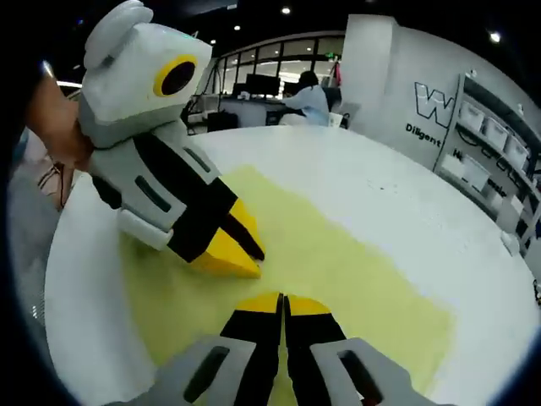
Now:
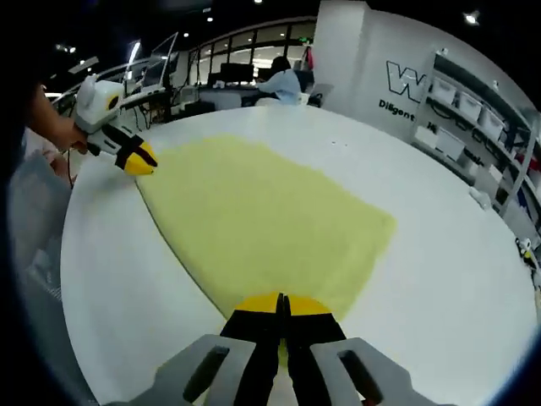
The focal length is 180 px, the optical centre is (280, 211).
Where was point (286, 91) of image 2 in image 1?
[313, 109]
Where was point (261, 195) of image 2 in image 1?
hidden
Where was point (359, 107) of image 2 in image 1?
[386, 130]
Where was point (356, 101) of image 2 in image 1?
[383, 124]
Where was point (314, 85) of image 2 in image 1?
[342, 103]
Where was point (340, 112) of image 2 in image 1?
[366, 134]
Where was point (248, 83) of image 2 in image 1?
[274, 96]
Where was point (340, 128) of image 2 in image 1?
[380, 161]
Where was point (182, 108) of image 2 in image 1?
[205, 117]
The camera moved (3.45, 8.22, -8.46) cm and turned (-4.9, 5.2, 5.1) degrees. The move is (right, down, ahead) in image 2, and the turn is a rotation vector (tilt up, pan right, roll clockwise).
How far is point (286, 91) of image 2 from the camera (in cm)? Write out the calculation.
Match in image 1: (313, 109)
Lens distortion: too large to triangulate
Depth by eye: about 172.7 cm
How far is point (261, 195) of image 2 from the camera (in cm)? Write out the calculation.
Match in image 1: hidden, so can't triangulate
Depth by eye: about 21.5 cm
